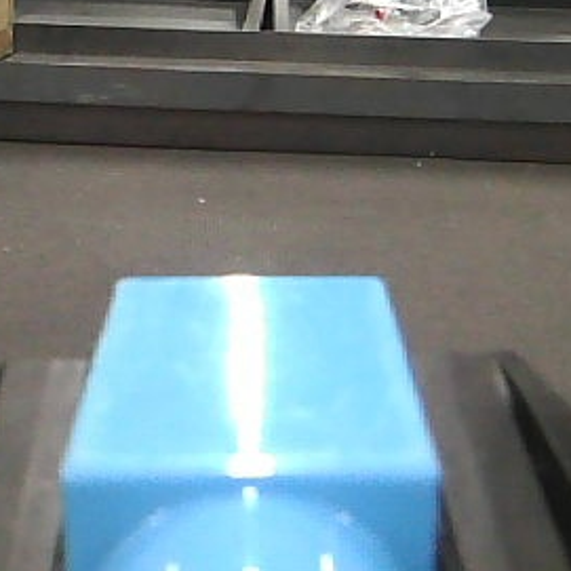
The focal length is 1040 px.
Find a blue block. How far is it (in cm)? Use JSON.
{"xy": [253, 462], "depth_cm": 8.0}
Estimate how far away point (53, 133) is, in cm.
93.5
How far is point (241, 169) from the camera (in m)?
0.892
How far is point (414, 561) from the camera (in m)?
0.078
